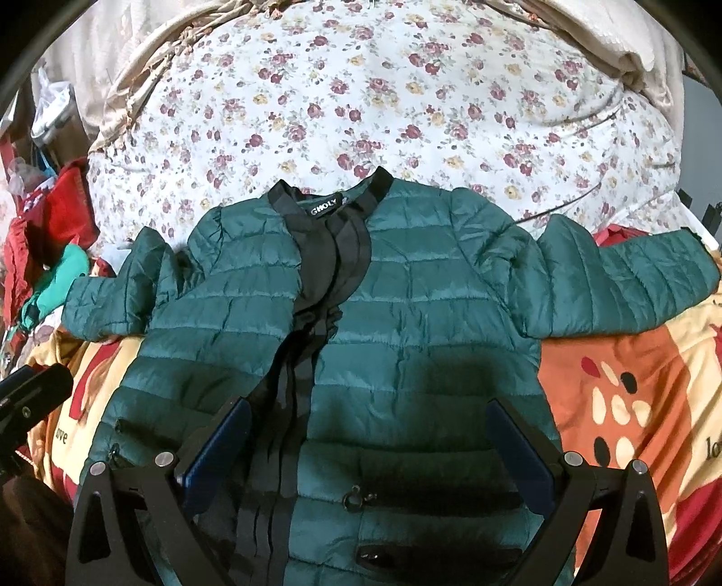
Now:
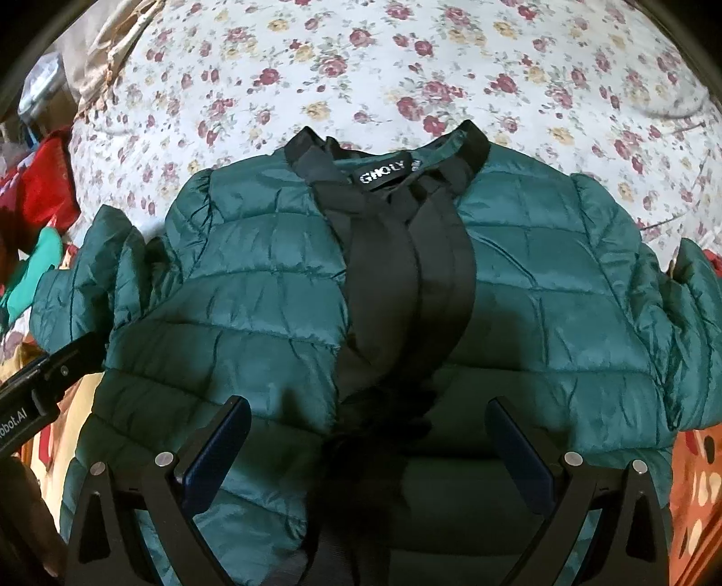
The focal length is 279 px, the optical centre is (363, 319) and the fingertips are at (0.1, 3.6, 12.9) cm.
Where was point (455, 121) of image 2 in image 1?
[375, 166]
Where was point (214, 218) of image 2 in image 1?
[224, 238]
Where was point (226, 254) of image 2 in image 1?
[234, 259]
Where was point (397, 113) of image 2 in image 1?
[337, 166]
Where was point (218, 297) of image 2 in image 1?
[230, 281]
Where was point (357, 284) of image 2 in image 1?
[306, 269]
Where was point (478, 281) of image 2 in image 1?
[371, 261]
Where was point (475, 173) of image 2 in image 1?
[379, 201]
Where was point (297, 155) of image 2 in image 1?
[275, 199]
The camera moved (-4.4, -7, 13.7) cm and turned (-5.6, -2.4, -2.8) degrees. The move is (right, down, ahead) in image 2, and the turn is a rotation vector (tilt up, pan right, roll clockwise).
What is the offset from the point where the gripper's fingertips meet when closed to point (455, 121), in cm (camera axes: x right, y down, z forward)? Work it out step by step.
Same point in image 1: (375, 166)
Lens distortion: too large to triangulate
Depth ≈ 20.6 cm
Right of the camera ≈ 8.9 cm
Down from the camera ≈ -18.9 cm
From the fingertips = (right, down, depth) − fingertips = (8.9, -18.9, 20.6) − (0.1, 3.6, 12.9) = (8.8, -22.5, 7.7) cm
Between the fingers? no
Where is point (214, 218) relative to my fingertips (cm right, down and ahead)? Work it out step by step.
Same point in image 1: (224, 238)
Lens distortion: too large to triangulate
Depth ≈ 22.2 cm
Right of the camera ≈ -14.0 cm
Down from the camera ≈ -9.4 cm
From the fingertips = (right, down, depth) − fingertips = (-14.0, -9.4, 22.2) − (0.1, 3.6, 12.9) = (-14.1, -13.0, 9.3) cm
Between the fingers? no
